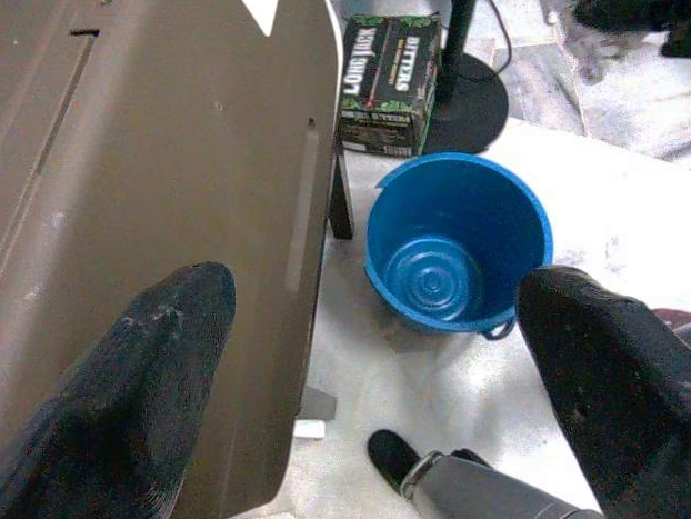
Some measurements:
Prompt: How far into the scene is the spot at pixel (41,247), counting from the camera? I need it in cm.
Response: 13.4 centimeters.

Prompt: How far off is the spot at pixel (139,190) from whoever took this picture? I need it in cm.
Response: 16.6 centimeters.

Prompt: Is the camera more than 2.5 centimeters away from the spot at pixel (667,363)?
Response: Yep.

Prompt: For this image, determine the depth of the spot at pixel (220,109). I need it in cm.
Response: 21.2 centimeters.

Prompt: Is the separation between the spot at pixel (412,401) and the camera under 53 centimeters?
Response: Nope.

